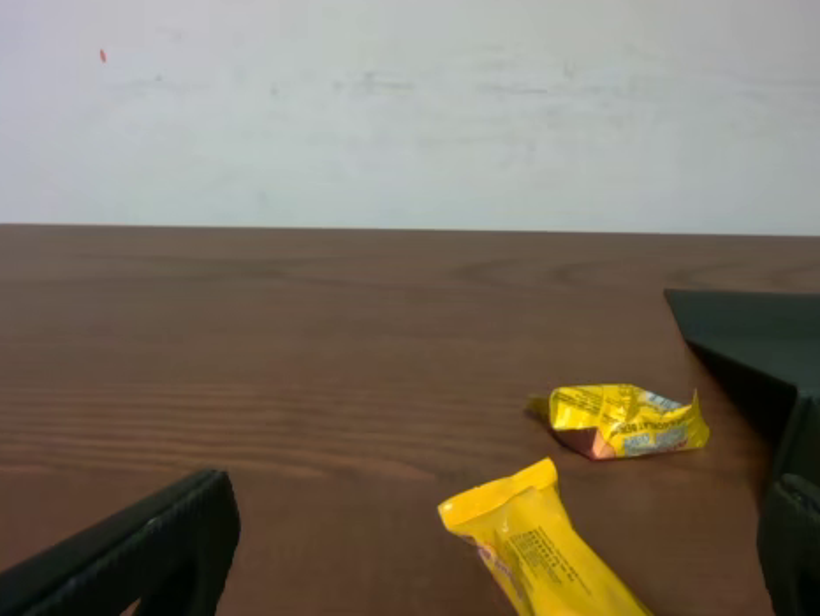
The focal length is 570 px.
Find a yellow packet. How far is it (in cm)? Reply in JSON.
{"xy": [615, 421], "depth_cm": 33.1}
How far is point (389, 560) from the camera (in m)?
0.275
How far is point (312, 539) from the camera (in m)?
0.284
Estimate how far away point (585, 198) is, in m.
0.624
